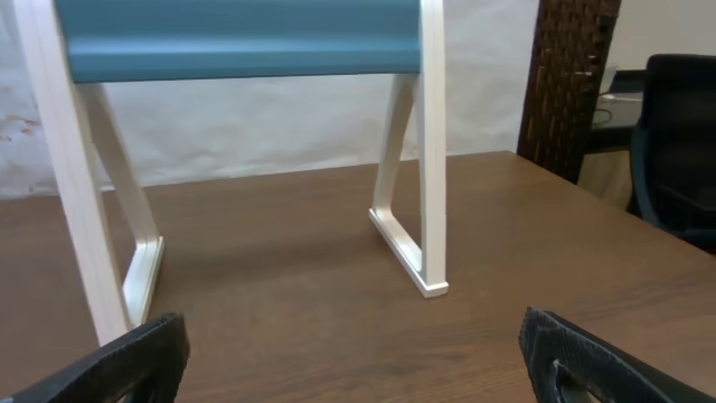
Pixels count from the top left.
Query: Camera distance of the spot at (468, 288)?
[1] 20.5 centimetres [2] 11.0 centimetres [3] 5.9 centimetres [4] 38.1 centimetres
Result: [4] 38.1 centimetres
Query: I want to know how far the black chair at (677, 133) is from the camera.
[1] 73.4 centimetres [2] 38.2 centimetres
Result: [1] 73.4 centimetres
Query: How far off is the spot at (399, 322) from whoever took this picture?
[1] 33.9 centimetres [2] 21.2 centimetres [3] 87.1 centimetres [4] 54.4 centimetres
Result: [1] 33.9 centimetres
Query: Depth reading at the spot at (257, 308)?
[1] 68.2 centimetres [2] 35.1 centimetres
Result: [2] 35.1 centimetres
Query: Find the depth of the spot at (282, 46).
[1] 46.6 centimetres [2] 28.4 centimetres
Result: [2] 28.4 centimetres
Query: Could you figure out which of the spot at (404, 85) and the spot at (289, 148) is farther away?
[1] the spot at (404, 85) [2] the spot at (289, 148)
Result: [2] the spot at (289, 148)
